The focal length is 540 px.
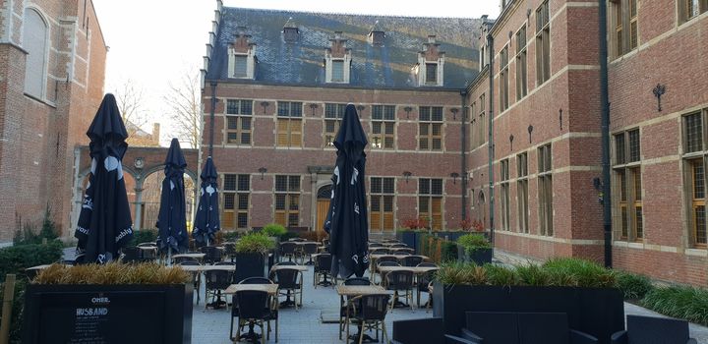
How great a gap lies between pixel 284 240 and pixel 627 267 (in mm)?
12331

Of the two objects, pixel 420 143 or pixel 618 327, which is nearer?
pixel 618 327

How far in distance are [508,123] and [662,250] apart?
26.3ft

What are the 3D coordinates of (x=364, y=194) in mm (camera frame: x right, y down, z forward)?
(167, 357, 8711)

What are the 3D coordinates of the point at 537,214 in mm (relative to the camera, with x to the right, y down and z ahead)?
(4904, 1144, 14445)

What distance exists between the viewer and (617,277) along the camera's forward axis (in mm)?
6273

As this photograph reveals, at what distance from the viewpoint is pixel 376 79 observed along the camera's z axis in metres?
25.9

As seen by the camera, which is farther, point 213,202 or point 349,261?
point 213,202

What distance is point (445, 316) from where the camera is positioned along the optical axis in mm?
5805

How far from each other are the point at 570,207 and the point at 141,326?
32.6 ft

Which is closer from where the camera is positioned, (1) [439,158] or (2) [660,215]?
(2) [660,215]

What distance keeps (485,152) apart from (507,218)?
450 cm

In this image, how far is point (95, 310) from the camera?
16.1 feet

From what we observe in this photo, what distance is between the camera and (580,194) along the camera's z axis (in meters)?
12.2

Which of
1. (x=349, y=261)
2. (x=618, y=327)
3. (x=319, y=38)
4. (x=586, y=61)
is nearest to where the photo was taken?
(x=618, y=327)

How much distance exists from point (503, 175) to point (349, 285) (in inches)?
451

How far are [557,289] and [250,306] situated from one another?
12.2ft

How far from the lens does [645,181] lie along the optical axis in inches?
416

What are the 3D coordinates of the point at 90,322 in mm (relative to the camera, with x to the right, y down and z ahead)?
(-2372, 1361, 4871)

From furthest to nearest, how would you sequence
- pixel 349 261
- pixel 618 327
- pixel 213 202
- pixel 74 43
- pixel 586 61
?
pixel 74 43
pixel 213 202
pixel 586 61
pixel 349 261
pixel 618 327

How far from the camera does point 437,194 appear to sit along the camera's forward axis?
2528 cm

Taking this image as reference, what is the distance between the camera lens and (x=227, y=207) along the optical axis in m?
24.4

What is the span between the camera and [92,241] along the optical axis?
6766mm
